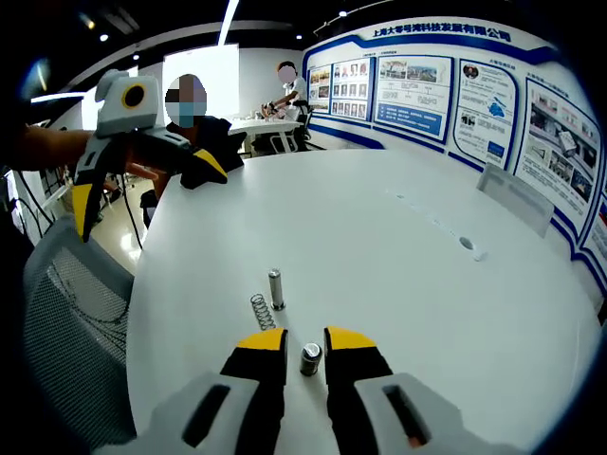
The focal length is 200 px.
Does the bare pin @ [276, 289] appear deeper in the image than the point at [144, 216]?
No
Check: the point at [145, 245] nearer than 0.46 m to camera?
Yes
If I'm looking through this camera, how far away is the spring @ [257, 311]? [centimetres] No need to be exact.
21 cm
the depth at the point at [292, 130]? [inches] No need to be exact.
86 in
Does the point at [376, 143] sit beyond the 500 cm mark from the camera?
No
